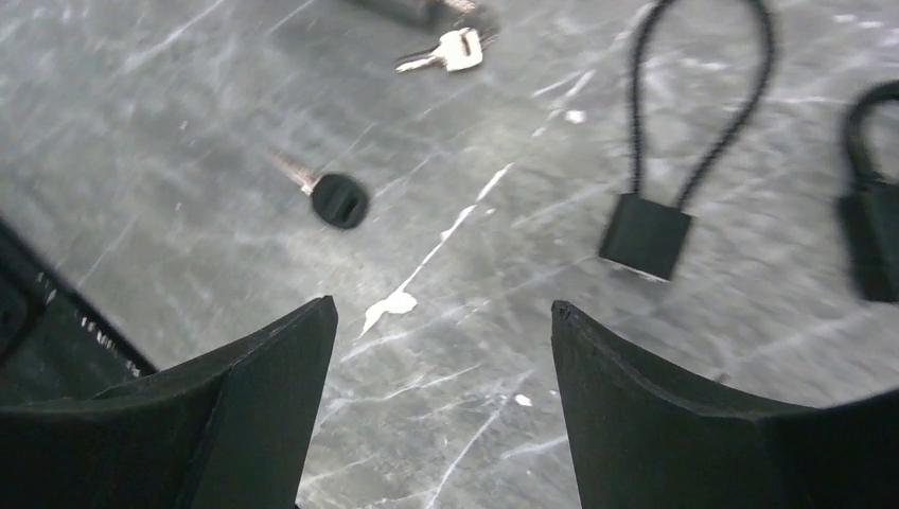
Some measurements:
Would moving the black KAIJING padlock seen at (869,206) a bit to the left, as the camera sees it, bring it sideways closer to the key seen at (457,53)?
(A) yes
(B) no
A
If the gripper needs to reach the black KAIJING padlock, does it go right or left from the camera's viewpoint?
(A) left
(B) right
B
If you crop this photo a little at a time from the top edge, which of the key seen at (457,53) or the black KAIJING padlock gets cut off first?
(A) the key
(B) the black KAIJING padlock
A
If someone viewed this photo upside down, would the black KAIJING padlock look lower than the key seen at (457,53) to them?
(A) yes
(B) no
B
